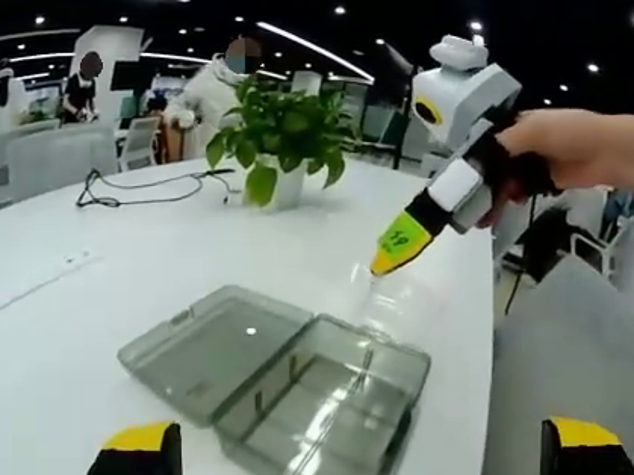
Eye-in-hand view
For the spot at pixel (607, 208) and the spot at pixel (189, 403), which is farther from the camera? -> the spot at pixel (607, 208)
Which is nearer to the camera, would you say: the spot at pixel (612, 357) or the spot at pixel (330, 46)? -> the spot at pixel (612, 357)
What's the camera's distance to the spot at pixel (528, 403)? -> 22.8 centimeters
Which is the closer of the two, the spot at pixel (359, 109) or the spot at pixel (454, 291)? -> the spot at pixel (454, 291)
